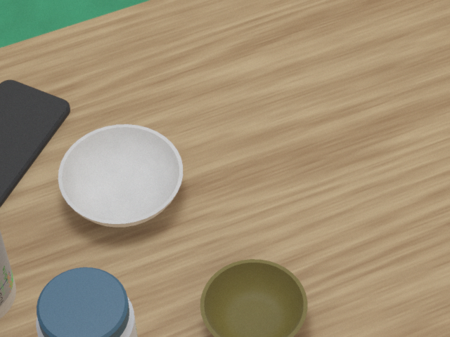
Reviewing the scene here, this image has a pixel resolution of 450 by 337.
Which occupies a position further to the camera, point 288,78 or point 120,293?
point 288,78

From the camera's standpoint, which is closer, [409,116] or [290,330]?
[290,330]

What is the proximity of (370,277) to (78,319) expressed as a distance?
0.27 meters

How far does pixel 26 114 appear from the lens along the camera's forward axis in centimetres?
110.6

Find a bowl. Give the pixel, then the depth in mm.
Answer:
(120, 175), 1069 mm

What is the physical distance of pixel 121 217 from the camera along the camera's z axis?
1.04 m

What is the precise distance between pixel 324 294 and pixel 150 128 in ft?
0.72

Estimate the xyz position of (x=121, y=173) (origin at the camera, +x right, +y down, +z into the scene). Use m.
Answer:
(-0.086, 0.004, 1.070)

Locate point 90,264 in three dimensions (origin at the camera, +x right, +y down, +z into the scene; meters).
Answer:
(-0.107, 0.076, 1.021)

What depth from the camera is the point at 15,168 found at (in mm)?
1070

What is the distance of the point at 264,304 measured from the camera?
99.0cm

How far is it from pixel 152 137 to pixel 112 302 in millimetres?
252

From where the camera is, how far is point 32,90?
3.679 ft

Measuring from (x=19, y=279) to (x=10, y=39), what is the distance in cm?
107.1

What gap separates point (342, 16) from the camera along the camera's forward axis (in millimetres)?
1179

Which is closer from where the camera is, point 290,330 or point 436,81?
point 290,330

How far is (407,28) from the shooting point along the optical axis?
45.98 inches

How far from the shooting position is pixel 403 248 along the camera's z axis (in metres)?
1.02
